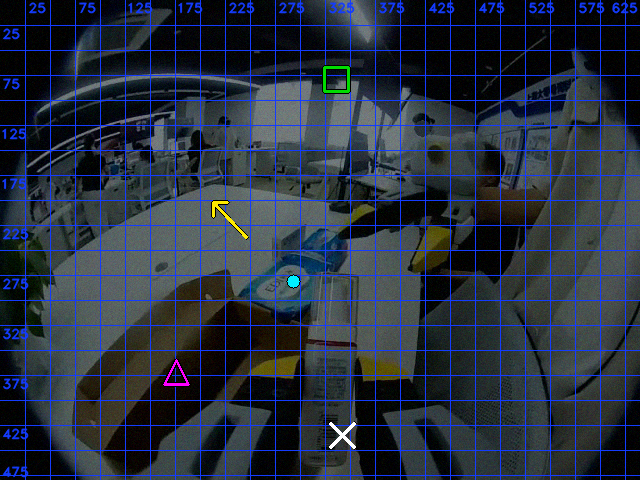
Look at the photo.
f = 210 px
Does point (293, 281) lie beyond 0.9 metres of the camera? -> No.
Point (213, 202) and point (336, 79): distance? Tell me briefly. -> The distance of point (213, 202) from point (336, 79) is about 4.356 metres.
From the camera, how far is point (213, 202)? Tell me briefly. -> In this image, the depth of point (213, 202) is roughly 0.813 metres.
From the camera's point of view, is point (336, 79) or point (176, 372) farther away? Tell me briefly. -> Comparing how far point (176, 372) and point (336, 79) are from the camera, the farther is point (336, 79).
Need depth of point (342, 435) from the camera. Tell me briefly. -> Point (342, 435) lies at roughly 0.087 metres from the camera.
